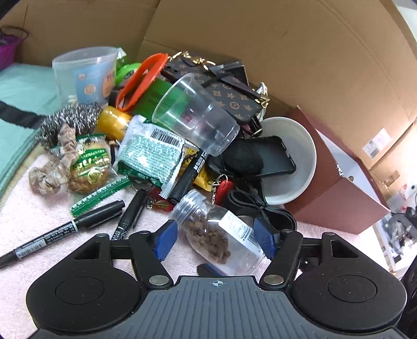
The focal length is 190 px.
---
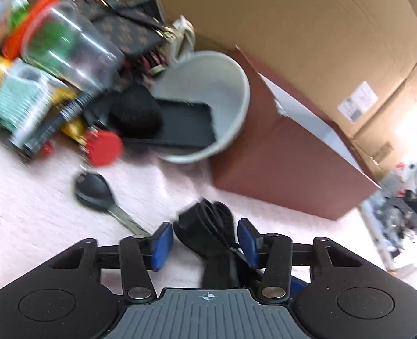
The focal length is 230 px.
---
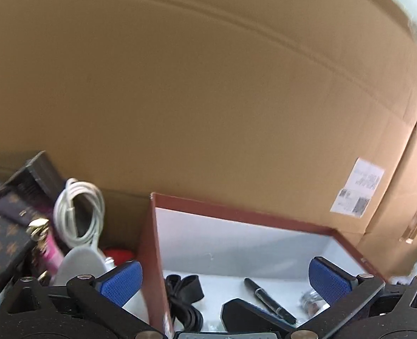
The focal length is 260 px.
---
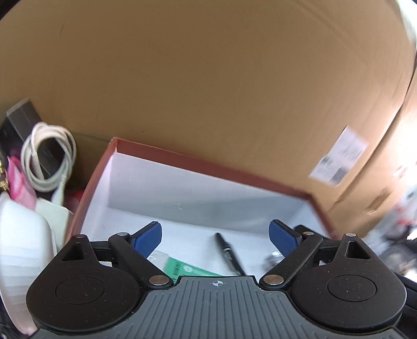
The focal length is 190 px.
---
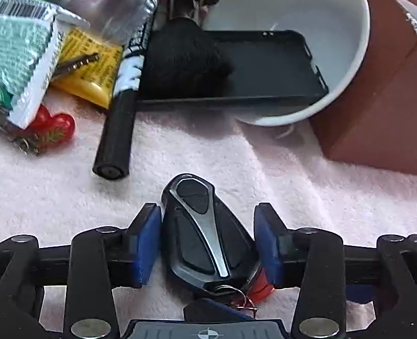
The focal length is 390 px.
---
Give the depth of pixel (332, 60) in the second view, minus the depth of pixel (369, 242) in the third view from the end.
-8.6 cm.
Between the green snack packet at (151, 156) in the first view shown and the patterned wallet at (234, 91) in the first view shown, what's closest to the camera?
The green snack packet.
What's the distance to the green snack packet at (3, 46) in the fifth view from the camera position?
15.5 cm.
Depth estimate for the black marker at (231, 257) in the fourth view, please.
24.9 cm.
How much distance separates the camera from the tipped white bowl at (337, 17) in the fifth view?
21.7 cm.
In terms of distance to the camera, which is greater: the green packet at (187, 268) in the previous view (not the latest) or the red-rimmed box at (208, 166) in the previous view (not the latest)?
The red-rimmed box.
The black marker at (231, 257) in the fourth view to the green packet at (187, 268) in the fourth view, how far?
9.6 cm.
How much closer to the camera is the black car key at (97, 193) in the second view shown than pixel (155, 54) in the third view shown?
9.6 cm.
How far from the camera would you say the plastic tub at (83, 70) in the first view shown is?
16.0 cm.
